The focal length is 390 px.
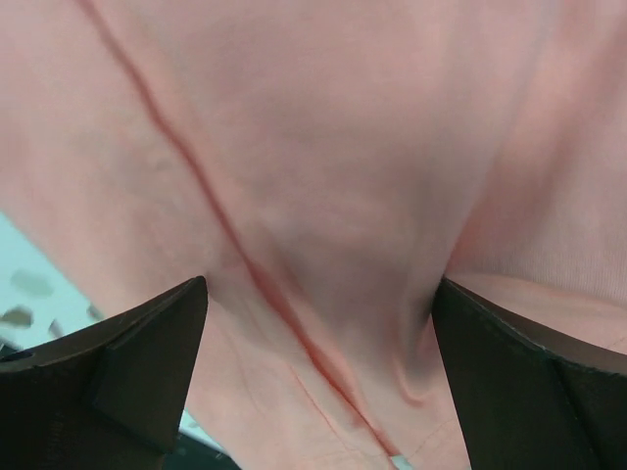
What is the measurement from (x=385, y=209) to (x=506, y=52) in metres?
0.058

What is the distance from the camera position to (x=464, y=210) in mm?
130

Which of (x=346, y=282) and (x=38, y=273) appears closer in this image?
(x=346, y=282)

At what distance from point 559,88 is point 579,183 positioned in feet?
0.100

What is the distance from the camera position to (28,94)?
13.5cm

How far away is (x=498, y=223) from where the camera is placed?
0.433 ft

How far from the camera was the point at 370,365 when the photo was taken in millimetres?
162

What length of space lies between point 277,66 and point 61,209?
10.9 cm

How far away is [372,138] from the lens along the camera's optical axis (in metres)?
0.126

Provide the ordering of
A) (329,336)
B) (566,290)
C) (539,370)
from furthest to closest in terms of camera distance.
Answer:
(329,336)
(566,290)
(539,370)

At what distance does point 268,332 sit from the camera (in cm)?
16.4

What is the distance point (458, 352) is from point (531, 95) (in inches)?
3.19

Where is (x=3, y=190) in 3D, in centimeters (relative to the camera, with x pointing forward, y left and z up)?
(15.4, 12.8, 2.0)

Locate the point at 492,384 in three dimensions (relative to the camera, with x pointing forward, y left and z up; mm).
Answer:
(97, -43, -36)

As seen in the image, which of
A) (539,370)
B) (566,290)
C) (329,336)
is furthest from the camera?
(329,336)

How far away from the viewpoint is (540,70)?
11.0cm

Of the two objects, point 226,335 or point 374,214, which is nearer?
point 374,214

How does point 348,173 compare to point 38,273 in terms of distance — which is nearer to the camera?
point 348,173

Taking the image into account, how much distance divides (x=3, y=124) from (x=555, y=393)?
7.40 inches

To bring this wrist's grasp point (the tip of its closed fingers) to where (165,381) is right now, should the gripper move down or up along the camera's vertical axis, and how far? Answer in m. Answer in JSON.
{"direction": "down", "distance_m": 0.022}

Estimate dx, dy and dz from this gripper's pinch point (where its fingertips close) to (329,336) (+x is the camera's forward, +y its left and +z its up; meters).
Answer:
(0.011, -0.005, -0.022)

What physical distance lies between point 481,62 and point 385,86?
0.028 metres

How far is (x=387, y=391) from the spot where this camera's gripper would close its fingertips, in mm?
59

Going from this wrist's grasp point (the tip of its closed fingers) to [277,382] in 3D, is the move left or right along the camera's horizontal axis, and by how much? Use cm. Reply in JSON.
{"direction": "left", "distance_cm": 1.9}

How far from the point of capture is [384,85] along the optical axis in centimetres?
12.0

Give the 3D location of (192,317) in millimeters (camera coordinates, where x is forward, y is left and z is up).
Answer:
(132, 44, -26)

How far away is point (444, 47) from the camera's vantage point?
0.112 meters
